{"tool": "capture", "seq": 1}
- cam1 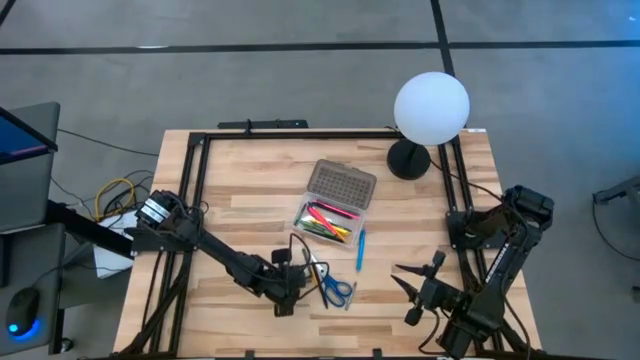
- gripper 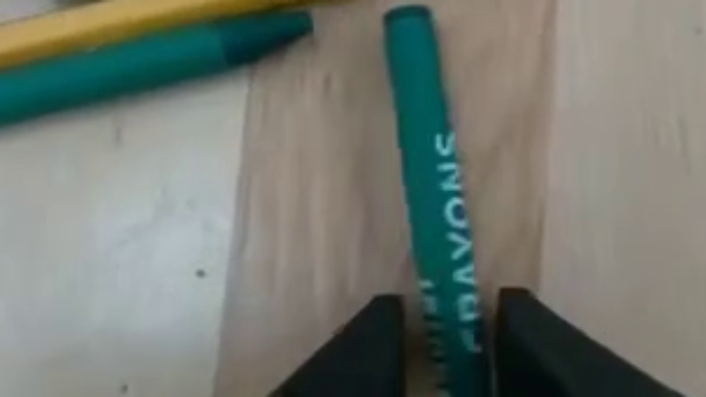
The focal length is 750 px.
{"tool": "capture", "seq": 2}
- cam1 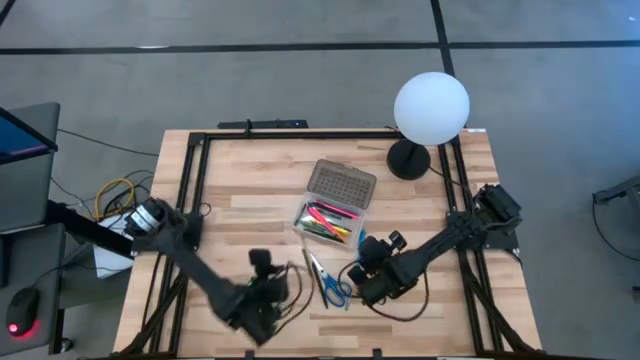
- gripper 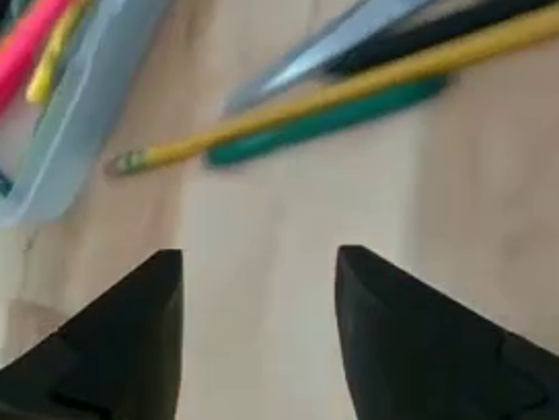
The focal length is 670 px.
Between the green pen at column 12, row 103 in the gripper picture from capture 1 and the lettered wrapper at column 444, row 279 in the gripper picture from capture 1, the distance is 5.7 cm.
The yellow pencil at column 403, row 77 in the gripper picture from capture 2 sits 21.5 cm from the camera.
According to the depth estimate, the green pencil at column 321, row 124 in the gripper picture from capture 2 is 22.6 cm from the camera.
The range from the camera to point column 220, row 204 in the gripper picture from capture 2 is 24.3 cm.
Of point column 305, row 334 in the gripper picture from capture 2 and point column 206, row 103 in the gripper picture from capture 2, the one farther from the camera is point column 206, row 103 in the gripper picture from capture 2.
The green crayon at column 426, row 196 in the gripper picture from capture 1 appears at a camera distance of 8.9 cm.
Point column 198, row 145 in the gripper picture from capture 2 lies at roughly 24.8 cm from the camera.
